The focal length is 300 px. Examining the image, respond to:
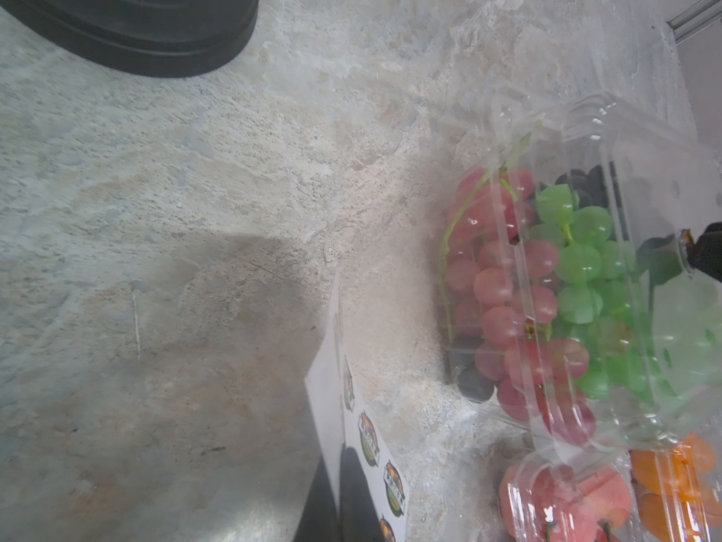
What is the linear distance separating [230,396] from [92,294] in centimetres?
6.0

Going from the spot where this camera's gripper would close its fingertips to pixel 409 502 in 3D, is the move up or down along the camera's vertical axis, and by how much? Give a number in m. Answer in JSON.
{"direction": "down", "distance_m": 0.053}

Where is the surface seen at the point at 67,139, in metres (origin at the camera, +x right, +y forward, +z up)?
(-0.107, 0.104, 0.045)

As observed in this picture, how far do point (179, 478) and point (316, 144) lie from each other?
14.9 cm

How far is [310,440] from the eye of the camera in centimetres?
12.8

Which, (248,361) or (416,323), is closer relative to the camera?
(248,361)

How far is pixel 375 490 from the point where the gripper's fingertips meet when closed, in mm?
18

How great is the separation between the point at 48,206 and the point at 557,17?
45.2 centimetres

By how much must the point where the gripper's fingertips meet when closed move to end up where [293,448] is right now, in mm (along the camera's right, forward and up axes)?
(-22, 31, -16)

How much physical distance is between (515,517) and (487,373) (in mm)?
78

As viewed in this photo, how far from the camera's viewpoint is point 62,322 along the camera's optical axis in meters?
0.093

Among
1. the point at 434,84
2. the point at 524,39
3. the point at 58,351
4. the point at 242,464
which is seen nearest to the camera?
the point at 58,351

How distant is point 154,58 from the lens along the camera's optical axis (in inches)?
4.78

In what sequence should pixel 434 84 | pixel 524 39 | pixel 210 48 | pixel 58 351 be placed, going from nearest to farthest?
pixel 58 351, pixel 210 48, pixel 434 84, pixel 524 39

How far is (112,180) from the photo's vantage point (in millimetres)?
108

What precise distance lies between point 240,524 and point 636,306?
20.0 cm

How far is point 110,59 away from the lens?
11.4 cm

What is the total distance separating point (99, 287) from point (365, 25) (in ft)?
0.648

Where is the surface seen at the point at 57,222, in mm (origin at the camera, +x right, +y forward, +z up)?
(-105, 97, 16)

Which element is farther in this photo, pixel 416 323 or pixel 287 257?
pixel 416 323

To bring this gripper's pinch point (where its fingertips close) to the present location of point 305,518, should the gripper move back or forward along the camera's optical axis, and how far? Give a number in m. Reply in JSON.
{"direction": "back", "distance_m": 0.030}

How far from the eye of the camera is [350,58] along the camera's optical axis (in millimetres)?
182

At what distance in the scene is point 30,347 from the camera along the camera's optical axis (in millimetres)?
88

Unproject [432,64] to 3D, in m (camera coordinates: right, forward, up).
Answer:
(0.048, 0.220, 0.134)

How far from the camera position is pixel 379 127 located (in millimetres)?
184

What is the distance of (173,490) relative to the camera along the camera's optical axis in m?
0.100

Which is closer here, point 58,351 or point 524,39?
point 58,351
